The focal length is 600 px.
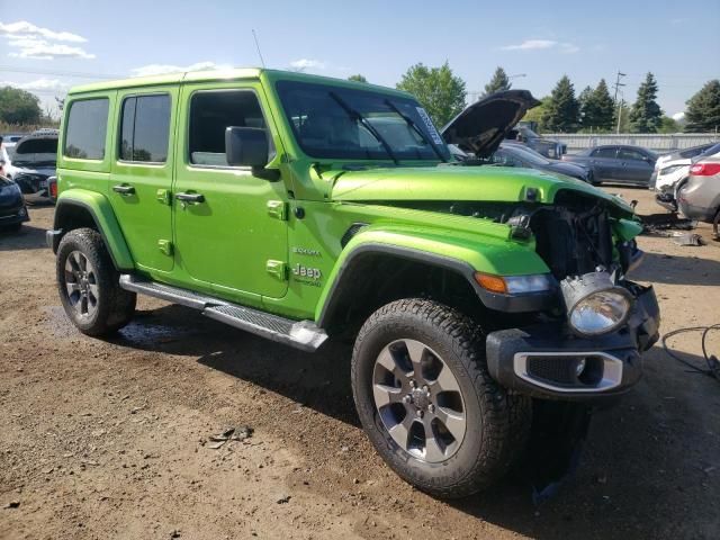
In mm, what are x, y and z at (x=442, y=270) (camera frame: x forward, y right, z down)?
(3180, 435, 3)

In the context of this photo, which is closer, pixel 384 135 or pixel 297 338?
pixel 297 338

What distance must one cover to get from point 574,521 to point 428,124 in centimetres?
295

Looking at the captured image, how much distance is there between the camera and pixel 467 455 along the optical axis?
8.94ft

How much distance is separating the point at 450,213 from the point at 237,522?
1782mm

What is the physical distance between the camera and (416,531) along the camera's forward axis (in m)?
2.73

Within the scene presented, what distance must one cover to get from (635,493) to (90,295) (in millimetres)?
4388

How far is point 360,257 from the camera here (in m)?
3.06

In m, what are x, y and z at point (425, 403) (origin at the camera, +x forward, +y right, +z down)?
(2.93, 0.32, 0.65)

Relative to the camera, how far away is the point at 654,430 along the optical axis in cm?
369

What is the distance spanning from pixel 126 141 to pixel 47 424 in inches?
87.6

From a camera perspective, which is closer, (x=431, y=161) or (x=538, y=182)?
(x=538, y=182)

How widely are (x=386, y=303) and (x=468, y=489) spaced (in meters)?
1.16

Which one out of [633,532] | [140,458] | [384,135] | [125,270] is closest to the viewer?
[633,532]

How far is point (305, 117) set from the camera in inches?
148

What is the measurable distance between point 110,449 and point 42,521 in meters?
0.67

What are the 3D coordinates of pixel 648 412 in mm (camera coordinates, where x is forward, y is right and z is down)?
(3920, 1872, 923)

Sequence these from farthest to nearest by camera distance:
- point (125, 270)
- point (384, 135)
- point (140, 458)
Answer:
point (125, 270) → point (384, 135) → point (140, 458)

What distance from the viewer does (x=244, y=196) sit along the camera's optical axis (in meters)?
3.77

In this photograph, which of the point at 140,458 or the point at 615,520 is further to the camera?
the point at 140,458

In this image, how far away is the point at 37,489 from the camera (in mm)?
3018

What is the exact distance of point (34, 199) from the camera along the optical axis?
14664 millimetres

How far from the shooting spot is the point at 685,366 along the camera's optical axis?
4656mm
